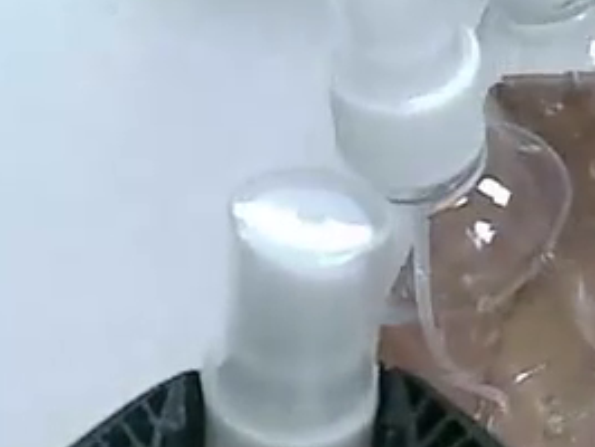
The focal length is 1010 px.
From the camera's point of view, which is nearer: the point at (90,5) or the point at (439,445)?
the point at (439,445)
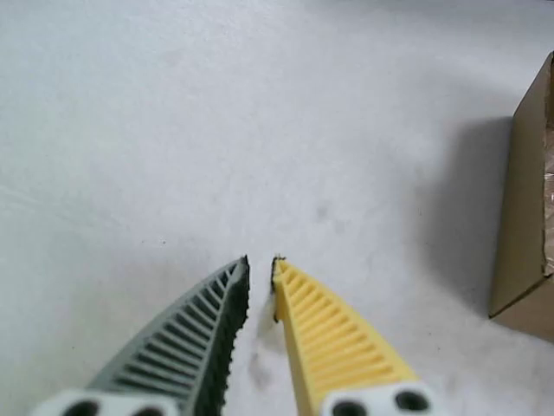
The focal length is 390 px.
From the camera's point of view, which is nearer: the point at (138,353) or the point at (18,106)?
the point at (138,353)
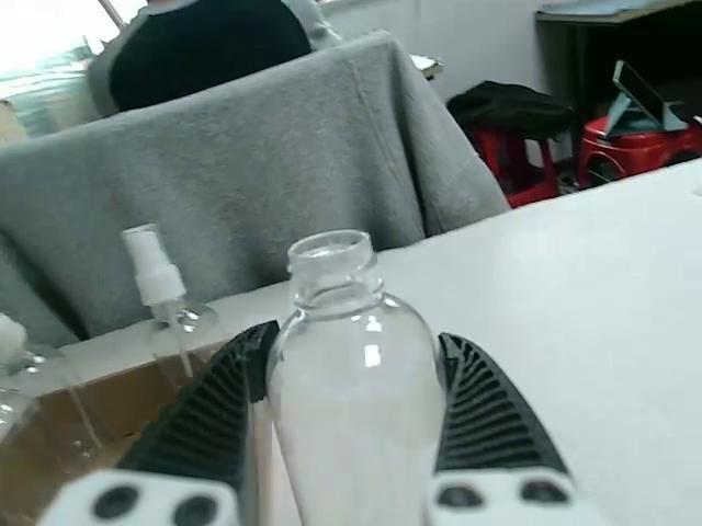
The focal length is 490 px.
From the camera's point of view, which is nearer: the point at (207,248) or the point at (116,424)?
the point at (116,424)
